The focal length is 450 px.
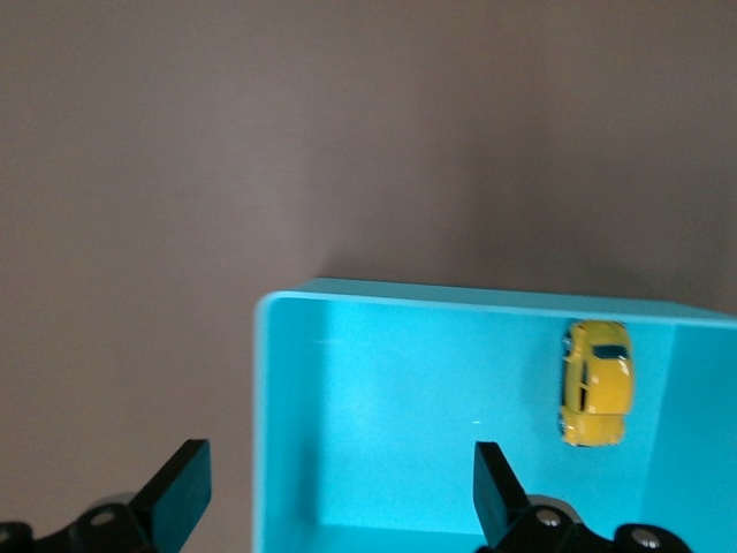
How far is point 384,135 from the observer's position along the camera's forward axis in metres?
0.327

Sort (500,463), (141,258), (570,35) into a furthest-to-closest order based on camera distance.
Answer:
(141,258)
(570,35)
(500,463)

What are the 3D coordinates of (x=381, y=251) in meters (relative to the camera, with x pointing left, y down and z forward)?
(-0.007, -0.023, 0.341)

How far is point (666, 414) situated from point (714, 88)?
24.2cm

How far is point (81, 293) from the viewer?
354mm

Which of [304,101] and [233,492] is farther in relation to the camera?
[233,492]

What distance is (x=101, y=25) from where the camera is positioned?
32.0 centimetres

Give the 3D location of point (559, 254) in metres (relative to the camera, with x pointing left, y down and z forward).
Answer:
(-0.142, -0.021, 0.337)

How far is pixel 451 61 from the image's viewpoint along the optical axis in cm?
31.8

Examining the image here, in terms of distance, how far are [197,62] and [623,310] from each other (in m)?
0.341

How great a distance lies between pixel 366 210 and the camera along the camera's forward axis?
336mm

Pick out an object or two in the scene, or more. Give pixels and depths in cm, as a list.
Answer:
- turquoise bin (278, 381): 27.6 cm
- yellow beetle car (598, 384): 31.0 cm

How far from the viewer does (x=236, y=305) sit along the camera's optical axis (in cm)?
35.2

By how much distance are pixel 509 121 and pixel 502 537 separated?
0.290m

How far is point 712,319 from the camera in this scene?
25.8 cm

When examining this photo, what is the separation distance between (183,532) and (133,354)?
0.891ft

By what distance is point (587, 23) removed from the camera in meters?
0.311

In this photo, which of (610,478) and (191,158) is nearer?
(191,158)
